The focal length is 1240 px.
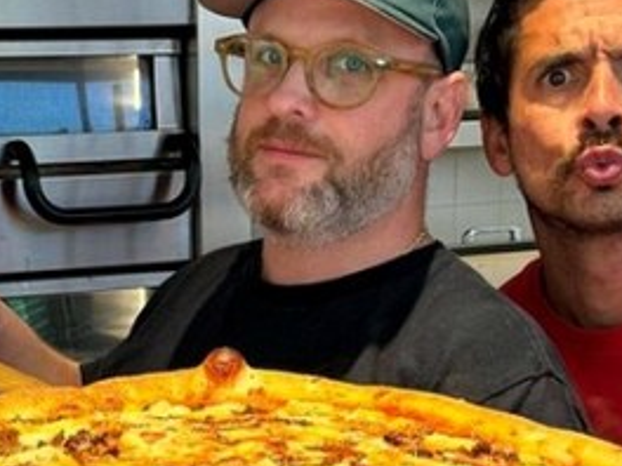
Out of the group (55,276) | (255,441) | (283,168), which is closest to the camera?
(255,441)

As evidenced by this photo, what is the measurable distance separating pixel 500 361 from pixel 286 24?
475 millimetres

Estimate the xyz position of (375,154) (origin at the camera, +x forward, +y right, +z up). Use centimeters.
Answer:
(145, 7, 9)

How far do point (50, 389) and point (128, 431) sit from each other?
115 mm

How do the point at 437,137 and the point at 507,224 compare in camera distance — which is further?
the point at 507,224

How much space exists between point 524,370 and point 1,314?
31.0 inches

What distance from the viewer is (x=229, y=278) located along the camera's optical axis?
164 centimetres

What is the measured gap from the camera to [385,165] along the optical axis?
1453mm

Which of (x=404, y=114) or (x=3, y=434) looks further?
(x=404, y=114)

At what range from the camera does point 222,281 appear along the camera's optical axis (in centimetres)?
164

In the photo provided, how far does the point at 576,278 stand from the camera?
1.55 meters

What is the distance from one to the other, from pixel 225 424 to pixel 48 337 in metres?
0.84

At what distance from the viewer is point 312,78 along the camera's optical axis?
1469 mm

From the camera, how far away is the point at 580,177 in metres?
1.48

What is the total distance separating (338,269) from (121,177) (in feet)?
2.17

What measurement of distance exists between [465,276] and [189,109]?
81cm

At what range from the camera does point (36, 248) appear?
197 cm

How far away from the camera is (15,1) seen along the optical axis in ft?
6.30

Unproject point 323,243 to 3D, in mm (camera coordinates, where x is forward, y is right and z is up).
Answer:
(1456, 13, -12)

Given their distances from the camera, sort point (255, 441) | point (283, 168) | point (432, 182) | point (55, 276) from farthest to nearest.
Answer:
1. point (432, 182)
2. point (55, 276)
3. point (283, 168)
4. point (255, 441)

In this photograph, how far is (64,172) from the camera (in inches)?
78.6

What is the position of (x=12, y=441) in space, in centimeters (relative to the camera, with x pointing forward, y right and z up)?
(124, -30, -21)

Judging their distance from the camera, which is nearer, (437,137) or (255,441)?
(255,441)
